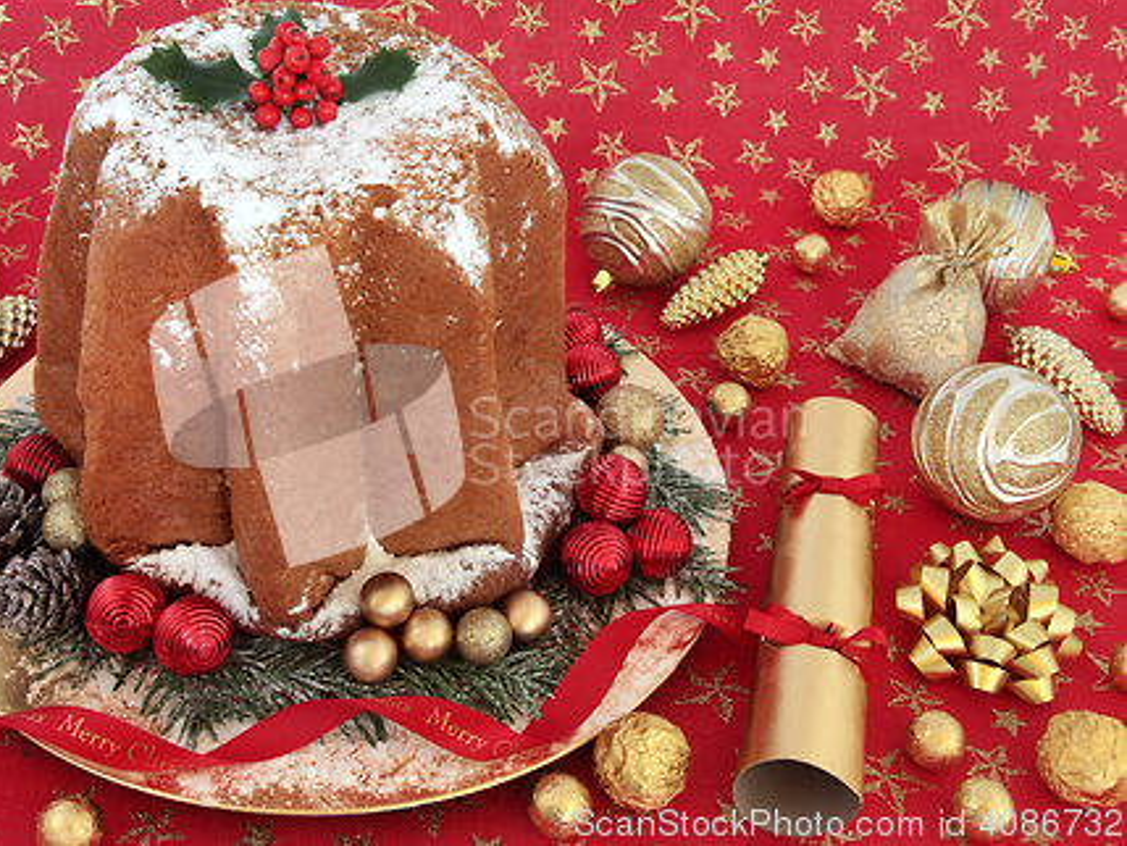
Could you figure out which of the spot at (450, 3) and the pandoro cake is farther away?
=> The spot at (450, 3).
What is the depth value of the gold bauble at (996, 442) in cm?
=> 62.9 cm.
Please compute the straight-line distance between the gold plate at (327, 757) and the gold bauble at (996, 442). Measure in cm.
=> 30.0 cm.
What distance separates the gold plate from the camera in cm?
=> 55.2 cm.
